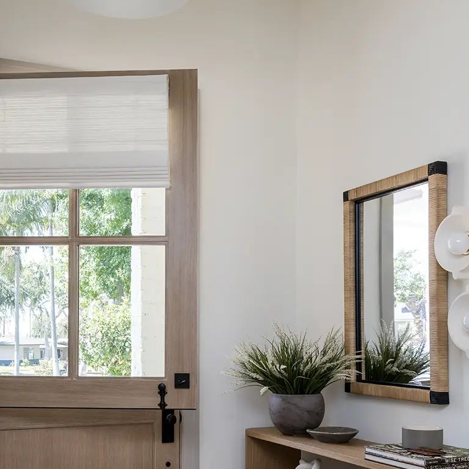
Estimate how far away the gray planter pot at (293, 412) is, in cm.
284.2
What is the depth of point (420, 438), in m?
2.223
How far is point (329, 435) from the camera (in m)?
2.684
